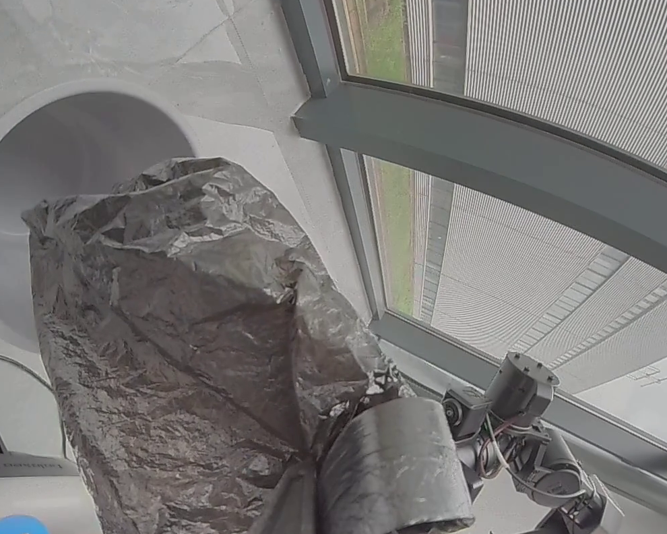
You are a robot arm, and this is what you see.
> how far past the point at <630, 189> is the point at <482, 364>, depth-wise
Measure in mm.
About 1176mm
> So is the point at <395, 108> further from the camera than 1000mm, would you say?
No
> How much distance separates the camera from the point at <242, 110>? Measure in mm.
About 576mm
